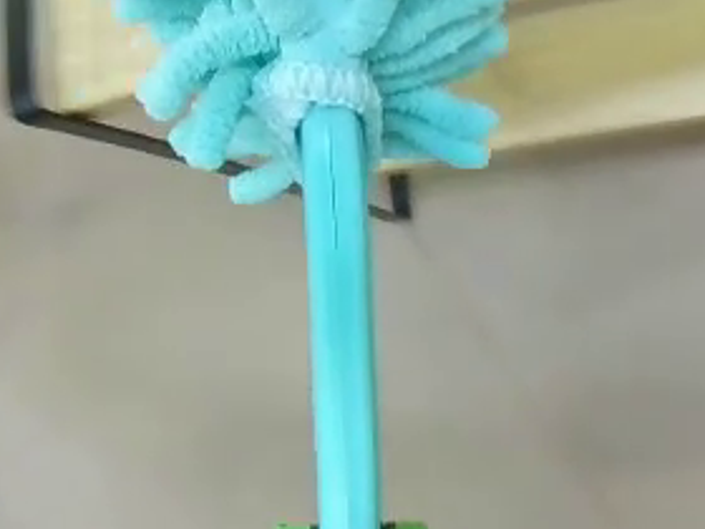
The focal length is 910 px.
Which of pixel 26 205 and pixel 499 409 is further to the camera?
pixel 26 205

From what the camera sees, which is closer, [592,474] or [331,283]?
[331,283]

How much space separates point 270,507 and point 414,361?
14.6 cm

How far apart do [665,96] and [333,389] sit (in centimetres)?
29.8

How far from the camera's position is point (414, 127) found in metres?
0.154

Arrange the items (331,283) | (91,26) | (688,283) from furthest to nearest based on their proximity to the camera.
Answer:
(688,283), (91,26), (331,283)

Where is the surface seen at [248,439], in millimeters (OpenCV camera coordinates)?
(-72, 121, 619)

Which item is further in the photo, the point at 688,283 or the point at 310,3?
the point at 688,283

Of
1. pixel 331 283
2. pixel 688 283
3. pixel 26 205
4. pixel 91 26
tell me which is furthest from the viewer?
pixel 26 205

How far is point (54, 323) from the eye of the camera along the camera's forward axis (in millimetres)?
677

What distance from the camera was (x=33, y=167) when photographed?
687 millimetres

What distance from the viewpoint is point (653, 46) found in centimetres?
38.1

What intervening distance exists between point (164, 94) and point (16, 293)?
1.966 ft

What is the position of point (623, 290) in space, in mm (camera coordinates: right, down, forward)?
(165, 15, 537)

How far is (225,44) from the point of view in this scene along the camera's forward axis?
140mm

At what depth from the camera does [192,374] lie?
2.080 feet

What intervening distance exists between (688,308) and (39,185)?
1.596 ft

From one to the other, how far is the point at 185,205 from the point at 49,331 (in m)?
0.155

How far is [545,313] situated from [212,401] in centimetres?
23.9

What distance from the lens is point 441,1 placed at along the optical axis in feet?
0.466

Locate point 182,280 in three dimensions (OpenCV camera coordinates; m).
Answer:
(-0.121, 0.011, 0.640)

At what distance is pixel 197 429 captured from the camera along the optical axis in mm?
632

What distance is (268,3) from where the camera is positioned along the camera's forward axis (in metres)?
0.134
